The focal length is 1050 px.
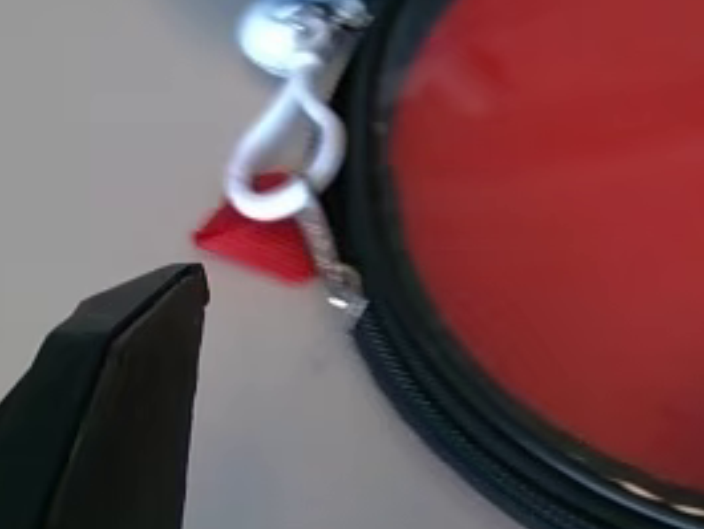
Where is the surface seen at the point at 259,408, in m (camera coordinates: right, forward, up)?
(-0.016, 0.190, -0.026)

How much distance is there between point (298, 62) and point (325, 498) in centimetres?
9.4

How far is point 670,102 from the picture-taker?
198 millimetres

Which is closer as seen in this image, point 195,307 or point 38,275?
point 195,307

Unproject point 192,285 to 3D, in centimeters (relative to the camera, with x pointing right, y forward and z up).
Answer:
(-1.8, 12.3, -0.2)

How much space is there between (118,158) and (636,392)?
0.118 metres

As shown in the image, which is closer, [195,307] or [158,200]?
[195,307]

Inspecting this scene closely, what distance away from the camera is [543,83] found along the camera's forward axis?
0.208 meters

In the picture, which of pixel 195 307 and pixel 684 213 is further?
pixel 684 213

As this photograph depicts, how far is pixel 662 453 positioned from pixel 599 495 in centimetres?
1.3

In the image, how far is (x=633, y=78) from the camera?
20.3 cm

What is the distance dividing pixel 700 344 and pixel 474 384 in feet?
0.127

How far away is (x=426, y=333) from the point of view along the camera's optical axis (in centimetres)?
18.2

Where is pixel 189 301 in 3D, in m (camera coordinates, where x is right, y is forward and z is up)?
(-0.018, 0.122, -0.004)

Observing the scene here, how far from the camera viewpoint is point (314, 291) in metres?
0.201

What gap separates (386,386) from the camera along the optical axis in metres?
0.184

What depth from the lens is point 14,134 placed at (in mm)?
234

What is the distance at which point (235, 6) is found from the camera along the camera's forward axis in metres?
0.242

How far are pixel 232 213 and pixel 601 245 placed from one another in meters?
0.073

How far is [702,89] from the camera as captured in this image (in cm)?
19.8

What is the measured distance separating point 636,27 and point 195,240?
98 millimetres
